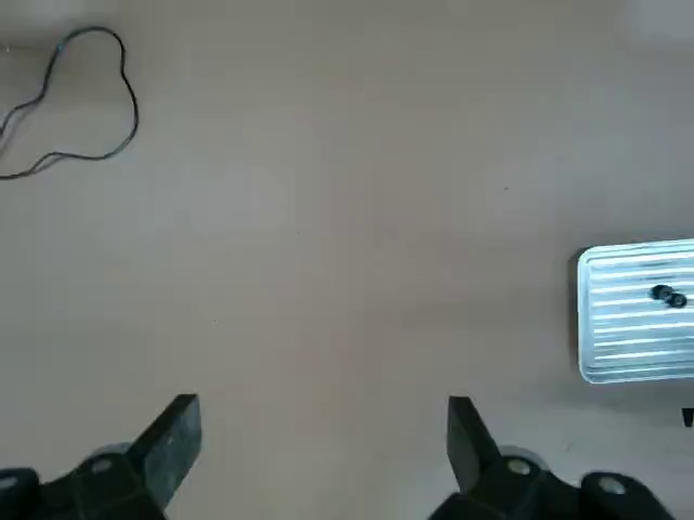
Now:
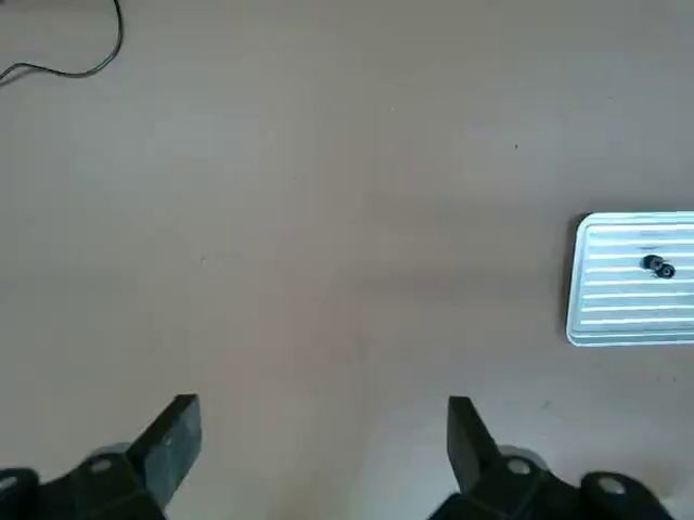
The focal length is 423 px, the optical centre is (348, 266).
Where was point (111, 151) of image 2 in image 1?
[128, 221]
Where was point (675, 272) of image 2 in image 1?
[687, 301]
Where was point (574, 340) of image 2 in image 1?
[587, 377]
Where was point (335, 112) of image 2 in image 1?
[329, 170]
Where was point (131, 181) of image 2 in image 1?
[147, 247]
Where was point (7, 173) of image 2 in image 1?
[39, 248]
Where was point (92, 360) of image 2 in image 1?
[114, 417]
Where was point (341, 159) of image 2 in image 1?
[338, 214]
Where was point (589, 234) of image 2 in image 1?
[590, 267]
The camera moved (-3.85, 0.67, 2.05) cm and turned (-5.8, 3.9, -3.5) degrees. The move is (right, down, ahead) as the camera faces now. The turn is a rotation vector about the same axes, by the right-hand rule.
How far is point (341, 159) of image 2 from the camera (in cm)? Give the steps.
Match in image 1: (338, 214)
Lens distortion: small
Corrected for the turn = (338, 214) rotated by (5.8, -3.9, 3.5) degrees = (313, 168)
Disparity in x = 313 - 341 = -28 px
Pixels from centre = 313 - 348 = -35 px
Depth = (focal length · move right - pixels from centre · move ahead) / disparity = (423 · (-3.85) - (-35) · 2.05) / (-28) = (-1628.55 - (-71.75)) / (-28) = -1556.8 / (-28) = 55.6 cm
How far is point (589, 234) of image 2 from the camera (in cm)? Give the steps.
Match in image 1: (590, 267)
Lens distortion: small
Corrected for the turn = (590, 267) rotated by (5.8, -3.9, 3.5) degrees = (555, 238)
Disparity in x = 555 - 589 = -34 px
Pixels from centre = 555 - 348 = 207 px
Depth = (focal length · move right - pixels from centre · move ahead) / disparity = (423 · (-3.85) - 207 · 2.05) / (-34) = (-1628.55 - 424.35) / (-34) = -2052.9 / (-34) = 60.4 cm
